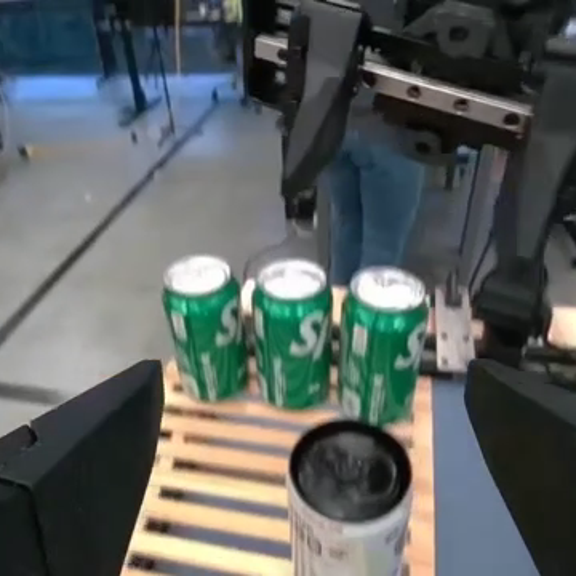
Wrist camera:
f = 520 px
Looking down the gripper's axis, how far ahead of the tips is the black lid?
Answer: 0.098 m
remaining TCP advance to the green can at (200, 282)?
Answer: 0.302 m
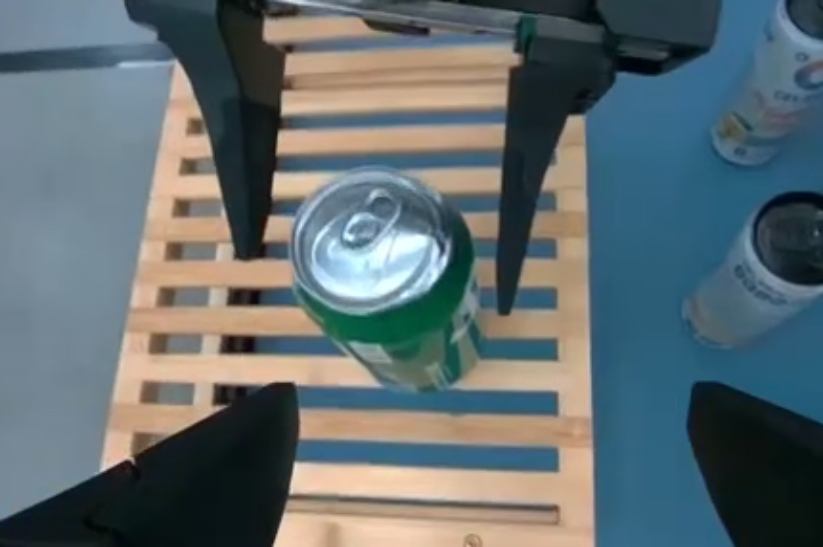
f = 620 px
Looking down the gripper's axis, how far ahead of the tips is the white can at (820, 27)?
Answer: 0.296 m
